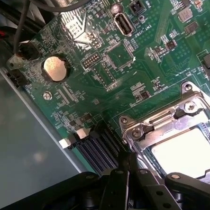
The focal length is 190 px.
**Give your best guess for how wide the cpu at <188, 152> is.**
My estimate is 4.2 centimeters.

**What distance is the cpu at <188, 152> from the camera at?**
14.5 centimeters.

